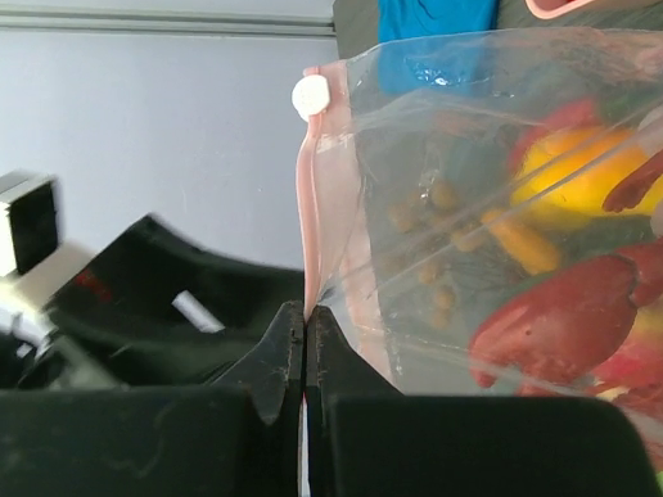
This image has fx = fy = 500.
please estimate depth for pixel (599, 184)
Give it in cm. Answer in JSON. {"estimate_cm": 23.3}
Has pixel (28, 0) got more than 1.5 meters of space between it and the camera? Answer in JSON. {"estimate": false}
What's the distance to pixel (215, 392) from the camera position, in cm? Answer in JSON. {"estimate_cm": 3.7}
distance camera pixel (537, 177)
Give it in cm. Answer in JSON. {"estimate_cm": 22.8}
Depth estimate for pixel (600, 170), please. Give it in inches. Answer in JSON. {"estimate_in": 9.2}
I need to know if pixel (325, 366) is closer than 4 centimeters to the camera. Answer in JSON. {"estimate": false}
